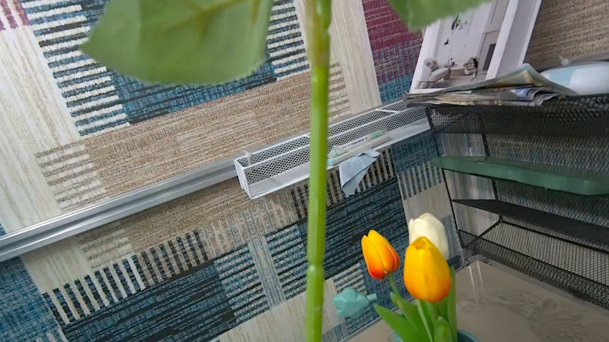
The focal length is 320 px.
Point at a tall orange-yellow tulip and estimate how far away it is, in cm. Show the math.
Position in the image: (427, 273)
Edges: (406, 287), (444, 259)
Apparent size = sqrt((444 - 406)^2 + (287 - 259)^2) = 47 px
Physical size ≈ 3.5 cm
Distance = focal length * physical size / apparent size = 320 * 3.5 / 47 = 23.8 cm
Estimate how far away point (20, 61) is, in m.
0.452
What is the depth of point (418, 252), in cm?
23.9
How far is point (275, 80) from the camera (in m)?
0.590
